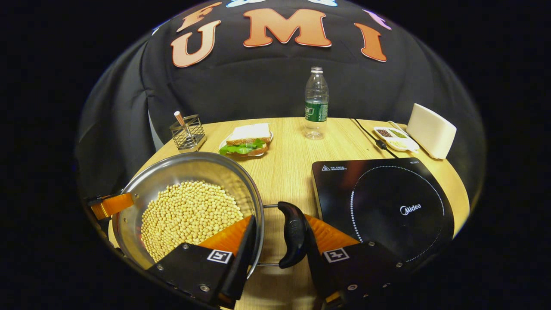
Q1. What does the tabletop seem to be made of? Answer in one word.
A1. Wood

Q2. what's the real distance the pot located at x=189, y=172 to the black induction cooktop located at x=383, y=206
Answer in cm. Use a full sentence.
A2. Taking depth into account, the pot located at x=189, y=172 and the black induction cooktop located at x=383, y=206 are 32 cm apart.

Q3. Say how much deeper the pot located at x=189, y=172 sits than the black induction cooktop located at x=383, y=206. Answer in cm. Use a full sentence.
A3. With the black induction cooktop located at x=383, y=206 set to zero depth, the pot located at x=189, y=172 sits at 8 cm.

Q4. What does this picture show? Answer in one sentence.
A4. It shows a wide-angle view of a gripper at a pot of pale yellow bean-like pieces on a wooden table, with a cooktop, a bottle and a sandwich nearby.

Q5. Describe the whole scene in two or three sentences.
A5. A gripper with orange and black fingers is at a metal pot full of small, round, pale yellow pieces that look like beans. The pot is on a light wooden table along with a black cooktop, a sandwich, a clear plastic bottle with a green label and a small wire holder. Behind the table is a dark cloth with large colored letters on it.

